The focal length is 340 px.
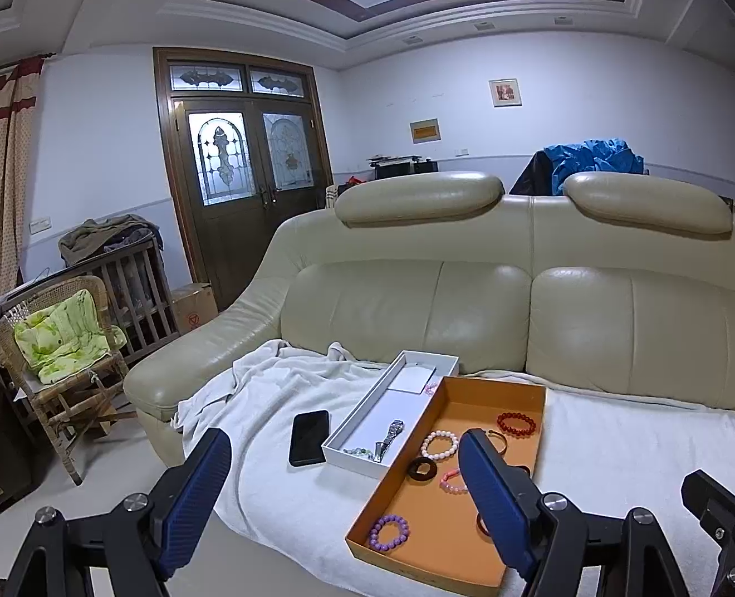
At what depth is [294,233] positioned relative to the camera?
1248 millimetres

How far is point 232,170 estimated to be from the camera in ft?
9.899

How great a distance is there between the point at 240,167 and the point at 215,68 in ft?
3.872

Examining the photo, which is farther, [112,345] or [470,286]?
[112,345]

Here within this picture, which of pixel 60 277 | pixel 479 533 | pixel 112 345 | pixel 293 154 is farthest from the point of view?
pixel 293 154

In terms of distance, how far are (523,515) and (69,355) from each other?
1.758 meters

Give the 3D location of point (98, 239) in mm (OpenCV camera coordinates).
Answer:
(-1620, -426, 1598)

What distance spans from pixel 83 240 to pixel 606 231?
8.108 feet

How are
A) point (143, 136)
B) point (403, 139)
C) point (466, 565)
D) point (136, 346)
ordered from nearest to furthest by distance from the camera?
point (466, 565), point (136, 346), point (143, 136), point (403, 139)

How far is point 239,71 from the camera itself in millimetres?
2920

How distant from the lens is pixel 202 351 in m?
0.886

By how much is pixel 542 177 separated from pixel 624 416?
832 millimetres

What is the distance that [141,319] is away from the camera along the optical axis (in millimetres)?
1736

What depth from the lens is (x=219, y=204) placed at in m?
2.922

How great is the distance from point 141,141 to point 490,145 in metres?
3.615

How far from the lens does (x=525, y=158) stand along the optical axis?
134.98 inches

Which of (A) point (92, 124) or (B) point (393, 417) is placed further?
(A) point (92, 124)

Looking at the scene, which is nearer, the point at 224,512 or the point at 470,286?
the point at 224,512

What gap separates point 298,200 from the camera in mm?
3862

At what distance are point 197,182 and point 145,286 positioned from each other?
4.458 ft

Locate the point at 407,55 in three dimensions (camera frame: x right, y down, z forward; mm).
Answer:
(592, -3283, 3719)

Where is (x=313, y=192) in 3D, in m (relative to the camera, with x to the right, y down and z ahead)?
(-0.647, -1.327, 4.092)

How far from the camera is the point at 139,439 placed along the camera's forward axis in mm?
1223
